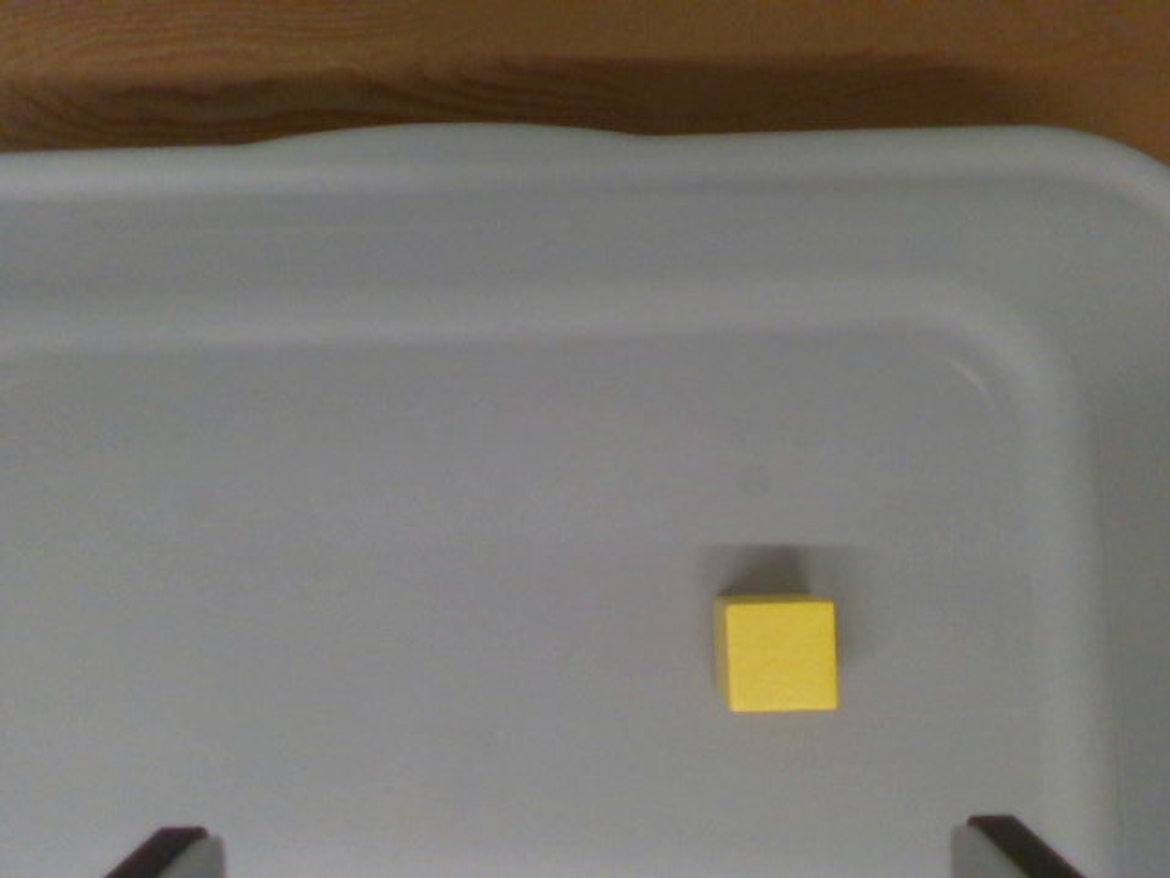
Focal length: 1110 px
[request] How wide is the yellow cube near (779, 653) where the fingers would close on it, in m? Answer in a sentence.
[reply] The breadth of the yellow cube near (779, 653) is about 0.05 m.
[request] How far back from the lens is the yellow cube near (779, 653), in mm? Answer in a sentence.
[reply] The distance between the lens and the yellow cube near (779, 653) is 445 mm.
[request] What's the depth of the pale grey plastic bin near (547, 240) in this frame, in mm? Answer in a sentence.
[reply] The distance from the camera to the pale grey plastic bin near (547, 240) is 490 mm.
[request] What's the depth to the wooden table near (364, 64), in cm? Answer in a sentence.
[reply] The range from the camera to the wooden table near (364, 64) is 50 cm.
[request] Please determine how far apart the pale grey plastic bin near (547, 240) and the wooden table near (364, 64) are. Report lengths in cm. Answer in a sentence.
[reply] Between the pale grey plastic bin near (547, 240) and the wooden table near (364, 64), the distance is 11 cm.
